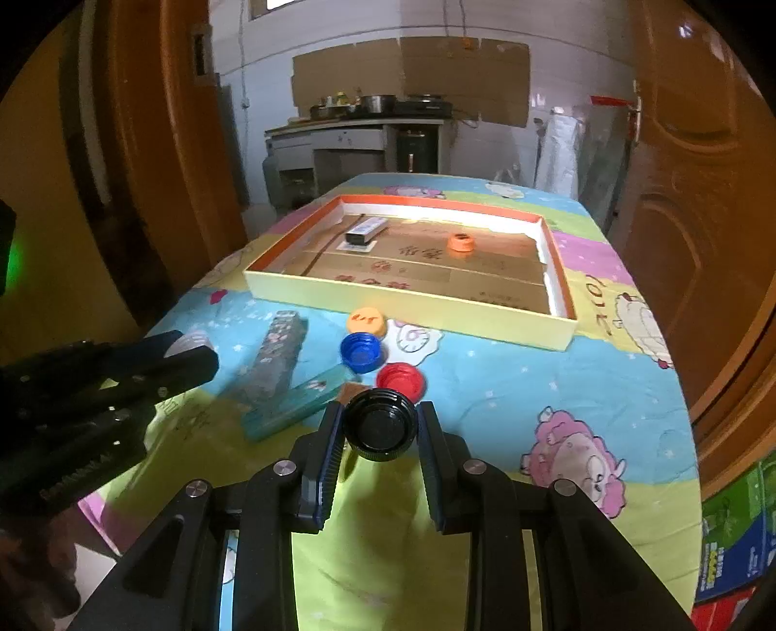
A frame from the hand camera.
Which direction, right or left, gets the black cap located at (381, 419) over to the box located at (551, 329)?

right

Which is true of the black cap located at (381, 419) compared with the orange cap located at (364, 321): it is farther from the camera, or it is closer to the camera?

closer

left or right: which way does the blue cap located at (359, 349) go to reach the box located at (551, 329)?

right

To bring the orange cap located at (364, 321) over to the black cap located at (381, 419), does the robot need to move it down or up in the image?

down

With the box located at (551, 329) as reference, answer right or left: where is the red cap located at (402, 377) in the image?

left

